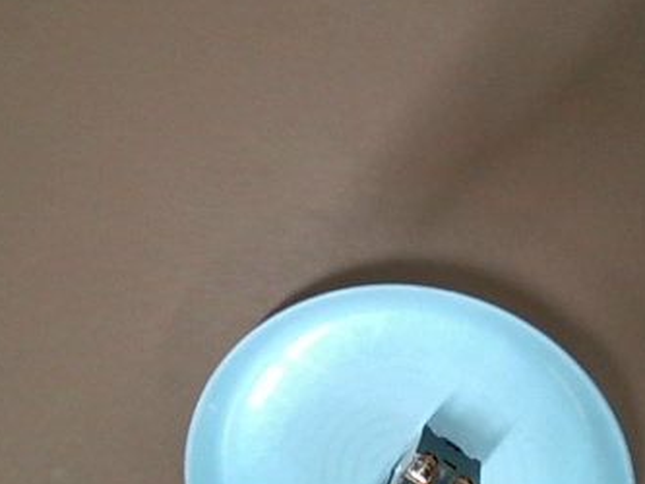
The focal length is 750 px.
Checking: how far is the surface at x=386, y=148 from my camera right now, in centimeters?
28.3 centimeters
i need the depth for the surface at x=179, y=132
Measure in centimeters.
30.1 centimeters
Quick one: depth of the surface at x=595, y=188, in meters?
0.269 meters
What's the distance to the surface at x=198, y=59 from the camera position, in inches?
11.5 inches
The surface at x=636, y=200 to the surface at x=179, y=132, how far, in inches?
6.9 inches
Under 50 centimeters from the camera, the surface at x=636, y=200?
yes
